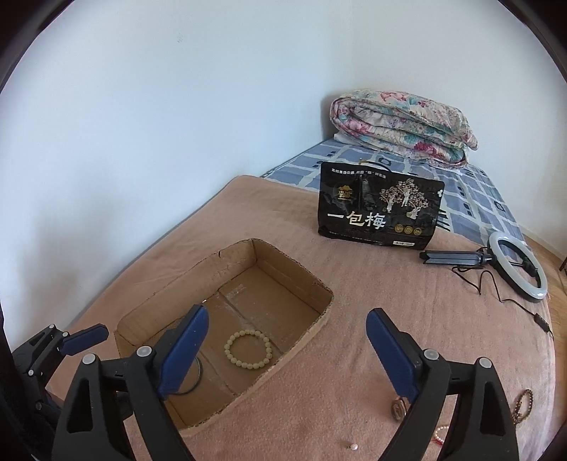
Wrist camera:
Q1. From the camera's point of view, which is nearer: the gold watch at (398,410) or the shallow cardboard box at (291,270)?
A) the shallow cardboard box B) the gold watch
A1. B) the gold watch

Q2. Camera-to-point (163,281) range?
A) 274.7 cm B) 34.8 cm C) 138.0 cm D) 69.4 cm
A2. B) 34.8 cm

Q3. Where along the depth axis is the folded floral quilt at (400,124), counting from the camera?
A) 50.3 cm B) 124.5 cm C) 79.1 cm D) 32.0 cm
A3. C) 79.1 cm

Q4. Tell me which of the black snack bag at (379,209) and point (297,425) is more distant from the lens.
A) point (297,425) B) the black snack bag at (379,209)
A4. B) the black snack bag at (379,209)

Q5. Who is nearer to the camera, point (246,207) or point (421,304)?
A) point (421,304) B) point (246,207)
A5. A) point (421,304)

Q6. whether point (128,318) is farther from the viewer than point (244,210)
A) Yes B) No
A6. B) No

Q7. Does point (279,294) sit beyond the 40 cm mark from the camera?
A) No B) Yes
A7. A) No

